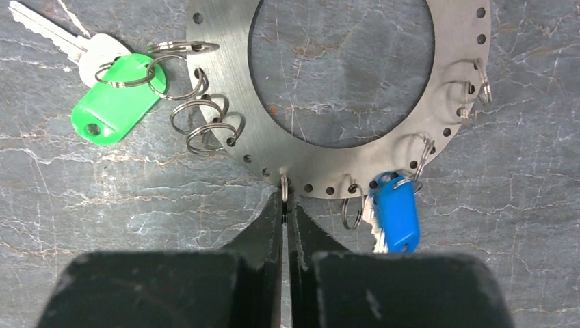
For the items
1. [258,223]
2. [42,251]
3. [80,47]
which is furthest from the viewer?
[42,251]

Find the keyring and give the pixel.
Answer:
(216, 106)

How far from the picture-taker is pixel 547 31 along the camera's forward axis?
0.139m

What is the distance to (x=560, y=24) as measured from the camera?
0.455 feet

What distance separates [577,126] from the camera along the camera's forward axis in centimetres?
15.4

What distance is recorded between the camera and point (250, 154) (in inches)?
5.70

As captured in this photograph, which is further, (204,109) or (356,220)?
(356,220)

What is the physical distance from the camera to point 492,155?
0.508ft

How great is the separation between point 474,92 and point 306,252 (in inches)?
4.87

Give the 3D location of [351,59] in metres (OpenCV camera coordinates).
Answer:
(0.029, -0.049, 0.137)

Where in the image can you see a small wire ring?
[284, 190]

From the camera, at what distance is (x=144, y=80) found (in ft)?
0.429

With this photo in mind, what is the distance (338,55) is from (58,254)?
0.175 m

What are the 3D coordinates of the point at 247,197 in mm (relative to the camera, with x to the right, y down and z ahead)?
(-21, 17, 152)

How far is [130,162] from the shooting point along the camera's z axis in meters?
0.143

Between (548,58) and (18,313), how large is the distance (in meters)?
0.306

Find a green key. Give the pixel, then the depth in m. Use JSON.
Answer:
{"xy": [113, 102], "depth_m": 0.132}

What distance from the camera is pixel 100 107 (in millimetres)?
132

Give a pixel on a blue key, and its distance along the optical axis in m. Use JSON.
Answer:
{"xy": [397, 215], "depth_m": 0.148}

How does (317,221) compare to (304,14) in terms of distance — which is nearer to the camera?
(304,14)

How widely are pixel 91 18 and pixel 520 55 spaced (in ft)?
0.646
